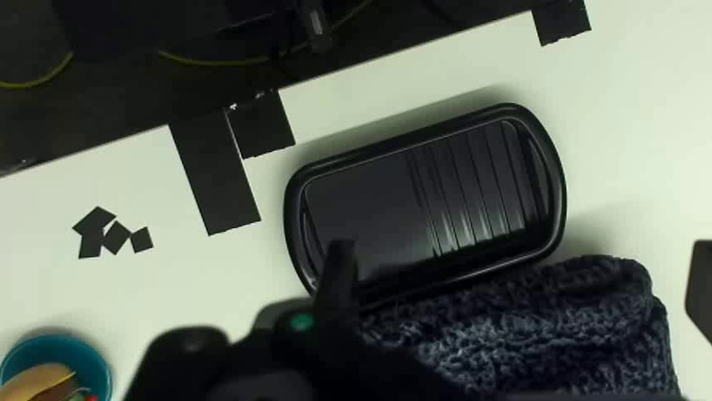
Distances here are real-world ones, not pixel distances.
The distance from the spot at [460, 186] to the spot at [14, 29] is 115 cm.
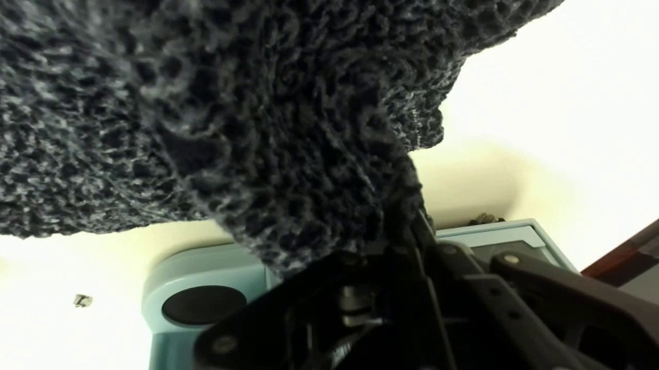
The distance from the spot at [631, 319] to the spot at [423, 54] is 13 cm.
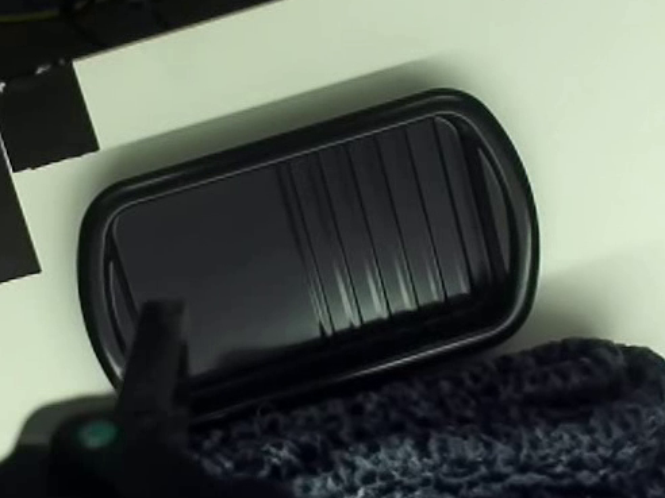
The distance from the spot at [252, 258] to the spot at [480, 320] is 14 cm.
